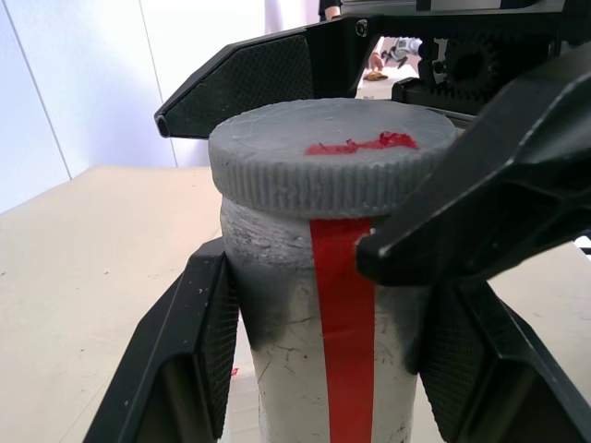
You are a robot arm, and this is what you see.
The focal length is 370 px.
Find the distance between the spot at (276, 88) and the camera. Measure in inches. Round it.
4 in
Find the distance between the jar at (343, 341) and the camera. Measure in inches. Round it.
3 in
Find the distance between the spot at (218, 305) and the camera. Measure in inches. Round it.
3 in
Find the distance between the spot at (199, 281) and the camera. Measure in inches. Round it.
3 in
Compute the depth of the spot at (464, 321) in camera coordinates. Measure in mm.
65 mm
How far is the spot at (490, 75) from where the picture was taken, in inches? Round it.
4 in
